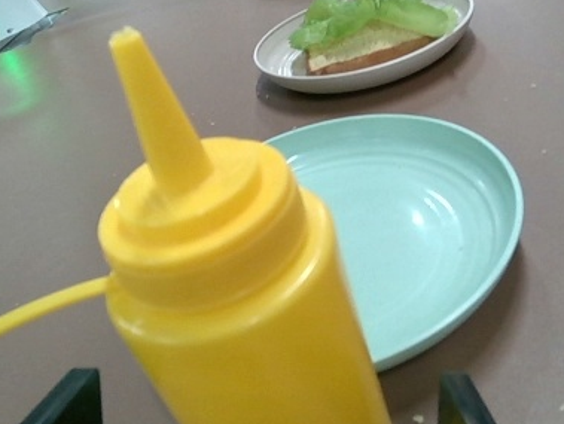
The camera is separated from pixel 354,52 by 46.7 cm.
Of pixel 304,197 and pixel 45,206, the one sitting further away is pixel 45,206.
From the viewpoint of this photo, pixel 530,231 is 28.2 cm away.
Relative to the camera, pixel 122,332 sits at a depth of 9.9 cm.
The depth of pixel 8,274 is 39.7 cm.
The depth at pixel 412,342 is 21.6 cm.
Measured in 3D, the distance from pixel 45,206 to pixel 530,231 is 35.7 cm.
